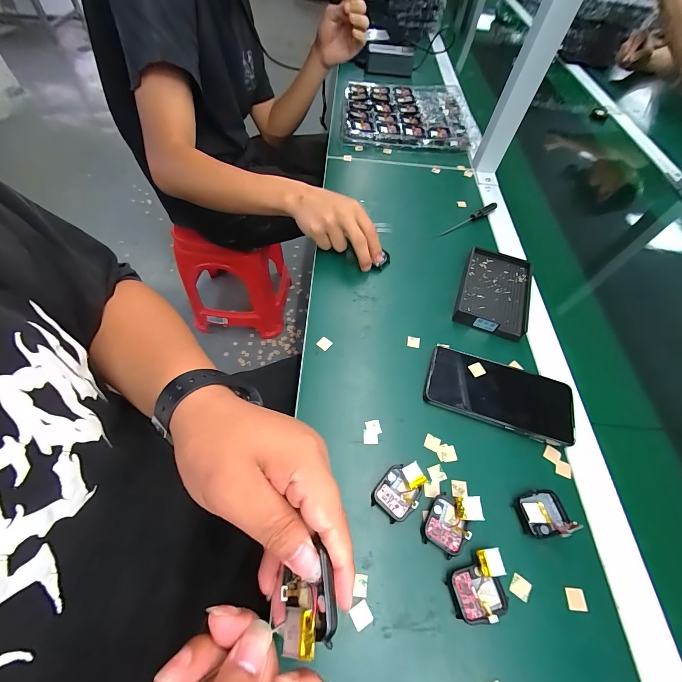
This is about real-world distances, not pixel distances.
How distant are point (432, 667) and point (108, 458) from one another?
298 millimetres

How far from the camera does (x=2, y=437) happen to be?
0.538 ft

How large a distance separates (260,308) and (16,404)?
96.5cm

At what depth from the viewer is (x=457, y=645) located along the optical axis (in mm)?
249

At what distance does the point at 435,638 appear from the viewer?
25.1 cm

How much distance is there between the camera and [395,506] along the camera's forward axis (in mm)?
294

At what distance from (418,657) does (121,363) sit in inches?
13.45

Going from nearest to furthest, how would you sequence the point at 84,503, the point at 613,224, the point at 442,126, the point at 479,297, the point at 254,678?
1. the point at 254,678
2. the point at 84,503
3. the point at 479,297
4. the point at 442,126
5. the point at 613,224

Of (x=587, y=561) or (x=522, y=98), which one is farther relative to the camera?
(x=522, y=98)

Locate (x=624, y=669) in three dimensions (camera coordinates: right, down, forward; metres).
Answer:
(0.229, 0.265, 0.248)

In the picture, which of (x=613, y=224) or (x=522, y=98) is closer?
(x=522, y=98)

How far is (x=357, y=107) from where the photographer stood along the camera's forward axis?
709mm

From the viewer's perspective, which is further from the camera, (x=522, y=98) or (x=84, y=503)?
(x=522, y=98)

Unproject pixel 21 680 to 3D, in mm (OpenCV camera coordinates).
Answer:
(-173, 183, 166)

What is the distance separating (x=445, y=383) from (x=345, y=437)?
0.436ft

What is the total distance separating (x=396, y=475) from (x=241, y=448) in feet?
0.632

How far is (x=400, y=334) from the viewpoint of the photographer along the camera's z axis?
40.6cm

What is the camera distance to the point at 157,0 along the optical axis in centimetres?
43.1

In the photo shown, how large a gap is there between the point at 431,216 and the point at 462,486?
43.9 cm

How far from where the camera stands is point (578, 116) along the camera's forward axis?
1.182 meters

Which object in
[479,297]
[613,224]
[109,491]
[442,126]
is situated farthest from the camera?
[613,224]

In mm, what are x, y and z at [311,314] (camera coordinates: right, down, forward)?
(-41, -36, 419)

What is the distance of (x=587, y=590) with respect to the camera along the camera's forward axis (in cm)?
27.5
